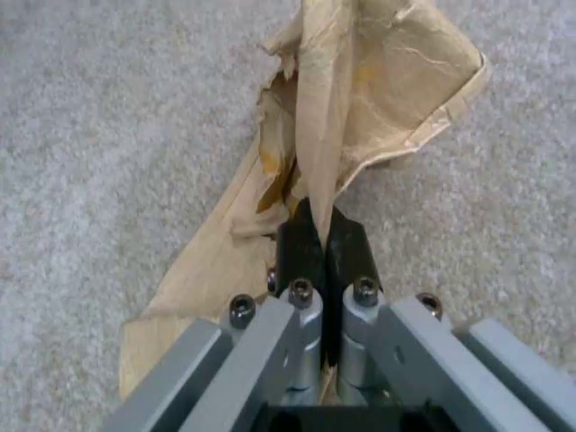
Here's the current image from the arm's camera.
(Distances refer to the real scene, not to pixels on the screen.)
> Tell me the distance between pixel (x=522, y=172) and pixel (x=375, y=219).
approximately 8.0 centimeters
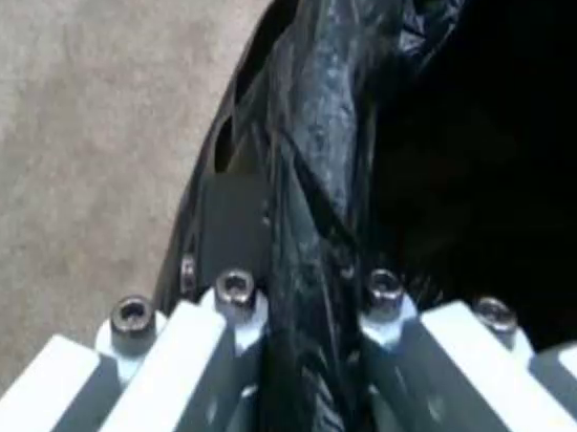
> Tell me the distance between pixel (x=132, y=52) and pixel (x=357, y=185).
approximately 57.9 centimeters
